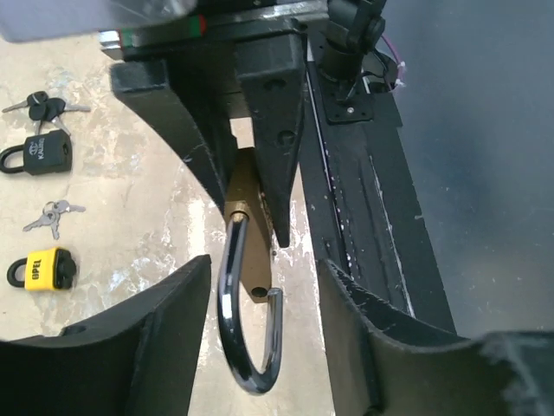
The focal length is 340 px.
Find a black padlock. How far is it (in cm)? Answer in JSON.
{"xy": [47, 152], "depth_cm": 42.9}
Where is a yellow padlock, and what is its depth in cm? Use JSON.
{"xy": [50, 269], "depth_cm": 36.8}
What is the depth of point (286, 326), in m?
0.387
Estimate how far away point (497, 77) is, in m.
0.550
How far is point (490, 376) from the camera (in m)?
0.036
